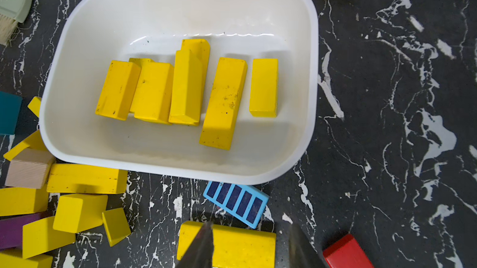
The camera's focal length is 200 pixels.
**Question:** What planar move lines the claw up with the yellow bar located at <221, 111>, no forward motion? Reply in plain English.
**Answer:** I'd say 3.1 cm to the left and 0.1 cm up.

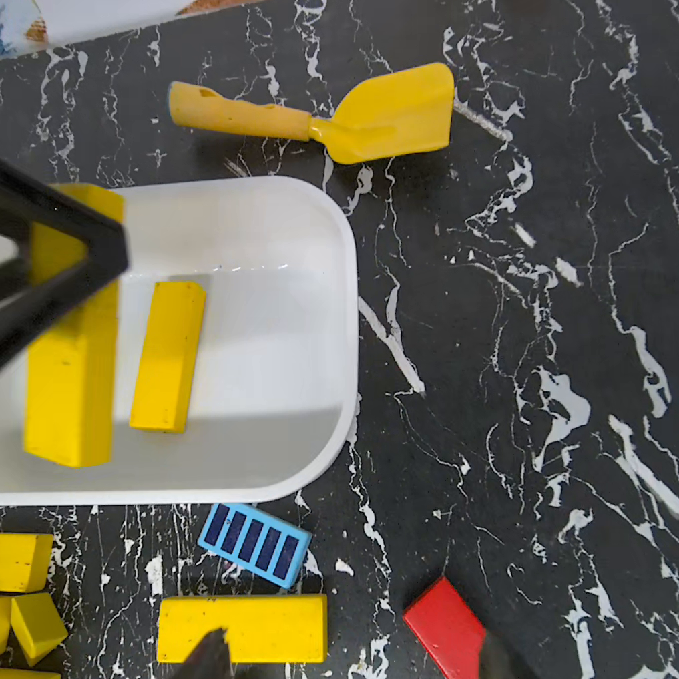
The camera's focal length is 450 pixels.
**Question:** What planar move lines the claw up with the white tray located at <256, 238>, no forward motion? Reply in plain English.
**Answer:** I'd say 6.5 cm to the left and 4.6 cm up.

